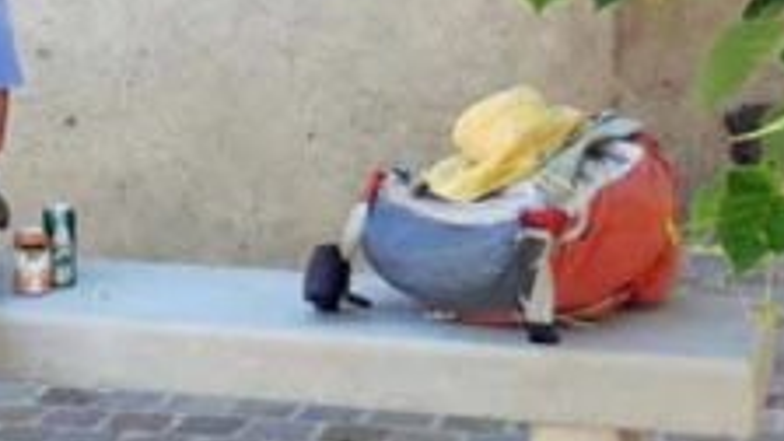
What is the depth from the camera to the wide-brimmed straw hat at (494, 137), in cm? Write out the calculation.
Edge pixels: (432, 194), (563, 102)
Physical size across the line of sight ≈ 28.2 cm
Apparent size = sqrt((563 - 432)^2 + (194 - 102)^2) = 160 px
Focal length ≈ 2420 px
Depth = focal length * physical size / apparent size = 2420 * 28.2 / 160 = 426.5 cm
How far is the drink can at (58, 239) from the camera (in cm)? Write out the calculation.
Edge pixels: (55, 202), (70, 288)
Physical size across the line of sight ≈ 16.6 cm
Apparent size = sqrt((70 - 55)^2 + (288 - 202)^2) = 87 px
Depth = focal length * physical size / apparent size = 2420 * 16.6 / 87 = 461.7 cm
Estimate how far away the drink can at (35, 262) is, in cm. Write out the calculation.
Edge pixels: (32, 228), (34, 296)
Physical size across the line of sight ≈ 13.0 cm
Apparent size = sqrt((34 - 32)^2 + (296 - 228)^2) = 68 px
Depth = focal length * physical size / apparent size = 2420 * 13.0 / 68 = 462.6 cm
